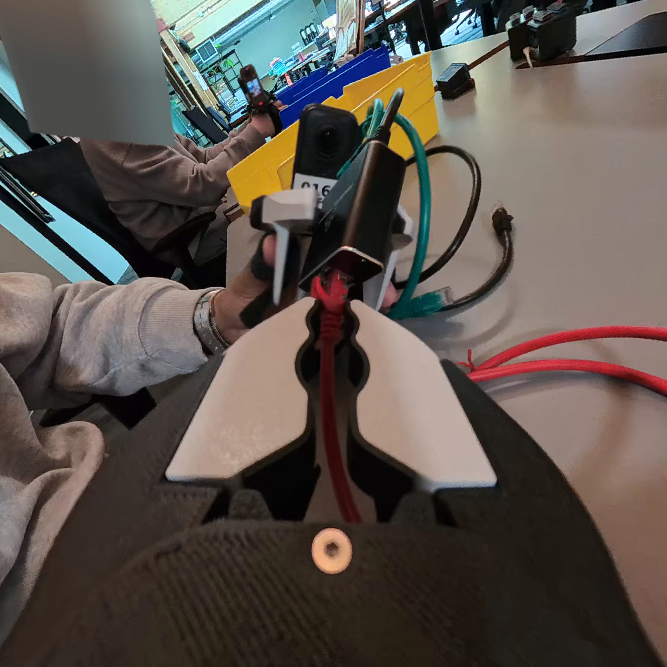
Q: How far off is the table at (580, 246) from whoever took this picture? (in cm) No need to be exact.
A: Roughly 23 centimetres
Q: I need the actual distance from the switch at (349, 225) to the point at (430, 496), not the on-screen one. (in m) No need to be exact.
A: Roughly 0.10 metres
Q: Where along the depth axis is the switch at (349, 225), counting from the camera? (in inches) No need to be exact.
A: Roughly 5 inches
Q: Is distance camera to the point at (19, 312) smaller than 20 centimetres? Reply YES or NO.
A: NO
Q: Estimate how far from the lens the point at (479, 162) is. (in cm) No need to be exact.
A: Roughly 38 centimetres
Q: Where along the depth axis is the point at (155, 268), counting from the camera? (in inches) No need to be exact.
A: Roughly 48 inches
